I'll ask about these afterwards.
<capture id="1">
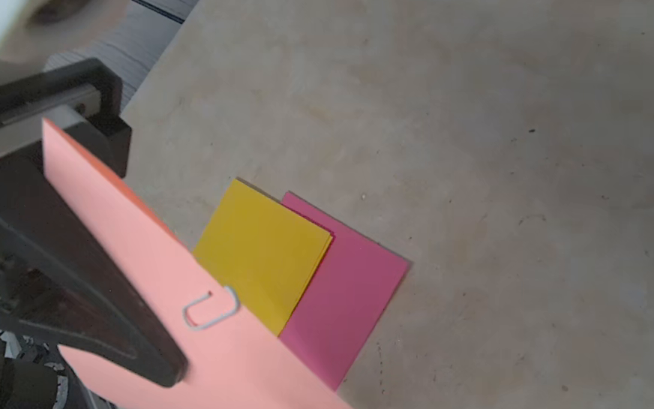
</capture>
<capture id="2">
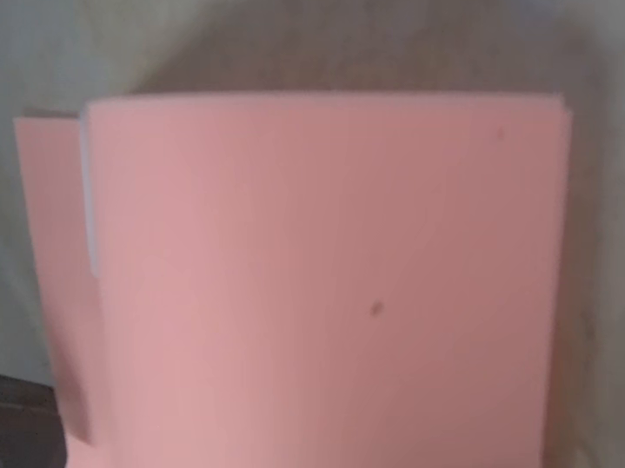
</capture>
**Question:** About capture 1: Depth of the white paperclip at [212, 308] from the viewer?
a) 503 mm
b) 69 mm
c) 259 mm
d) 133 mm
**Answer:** d)

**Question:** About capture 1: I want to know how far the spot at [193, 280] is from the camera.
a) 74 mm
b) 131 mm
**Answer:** b)

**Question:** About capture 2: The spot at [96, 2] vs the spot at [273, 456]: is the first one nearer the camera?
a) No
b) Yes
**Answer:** a)

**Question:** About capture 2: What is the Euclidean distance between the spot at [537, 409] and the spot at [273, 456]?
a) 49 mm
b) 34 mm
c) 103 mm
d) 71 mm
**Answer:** b)

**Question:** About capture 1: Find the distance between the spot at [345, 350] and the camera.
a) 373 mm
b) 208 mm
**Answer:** a)

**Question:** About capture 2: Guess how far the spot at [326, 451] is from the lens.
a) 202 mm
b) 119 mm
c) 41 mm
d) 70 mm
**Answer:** d)

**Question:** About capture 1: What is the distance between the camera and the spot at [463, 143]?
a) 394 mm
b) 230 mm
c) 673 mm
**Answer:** a)

